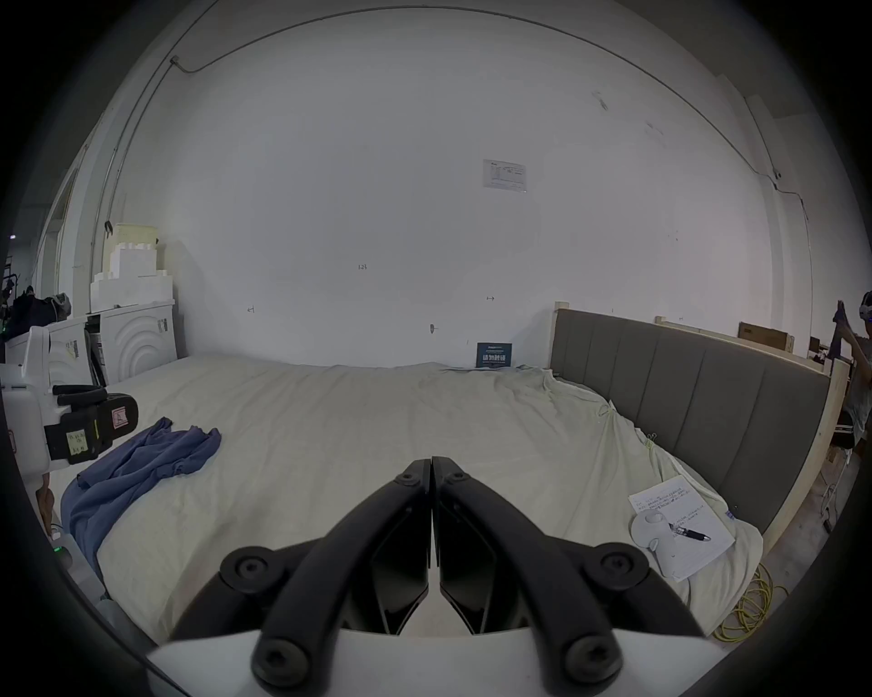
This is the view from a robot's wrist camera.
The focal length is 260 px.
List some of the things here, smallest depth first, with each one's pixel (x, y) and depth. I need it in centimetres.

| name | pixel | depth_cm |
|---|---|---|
| white paper sheet | [497, 174] | 107.0 |
| dark blue sign | [488, 355] | 125.6 |

